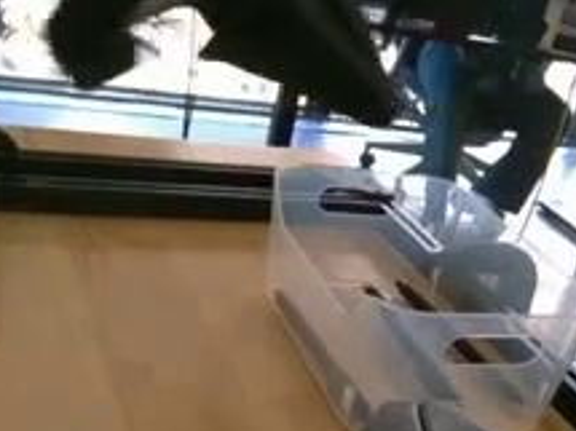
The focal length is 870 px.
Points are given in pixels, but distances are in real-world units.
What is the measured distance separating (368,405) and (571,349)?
115mm

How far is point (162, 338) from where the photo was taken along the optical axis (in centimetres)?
49.4

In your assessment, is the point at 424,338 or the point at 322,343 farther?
the point at 322,343

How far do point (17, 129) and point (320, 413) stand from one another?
0.402 metres

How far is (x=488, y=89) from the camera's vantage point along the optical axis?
3000 mm

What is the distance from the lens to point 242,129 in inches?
136.51

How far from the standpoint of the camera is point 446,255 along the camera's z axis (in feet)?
2.009

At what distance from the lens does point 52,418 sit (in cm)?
40.6

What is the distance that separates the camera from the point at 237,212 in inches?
26.68

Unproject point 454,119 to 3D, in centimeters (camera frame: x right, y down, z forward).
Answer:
(58.2, -33.1, 301.6)

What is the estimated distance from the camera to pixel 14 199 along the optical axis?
0.610m

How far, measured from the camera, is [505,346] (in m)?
0.451

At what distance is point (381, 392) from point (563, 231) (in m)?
3.220

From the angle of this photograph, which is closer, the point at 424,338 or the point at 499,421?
the point at 424,338

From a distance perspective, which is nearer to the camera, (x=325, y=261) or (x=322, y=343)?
(x=322, y=343)

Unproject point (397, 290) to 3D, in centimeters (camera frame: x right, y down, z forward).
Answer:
(7.7, 5.2, 59.2)

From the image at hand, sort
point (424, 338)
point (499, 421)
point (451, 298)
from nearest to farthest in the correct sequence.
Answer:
1. point (424, 338)
2. point (499, 421)
3. point (451, 298)

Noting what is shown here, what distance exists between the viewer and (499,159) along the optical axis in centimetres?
322.2

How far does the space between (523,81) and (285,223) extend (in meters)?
2.585

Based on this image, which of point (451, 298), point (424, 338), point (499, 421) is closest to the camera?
point (424, 338)

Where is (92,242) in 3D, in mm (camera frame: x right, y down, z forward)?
(-129, 19, 590)

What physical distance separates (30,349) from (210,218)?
23.4 cm

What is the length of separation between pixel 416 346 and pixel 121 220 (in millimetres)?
285
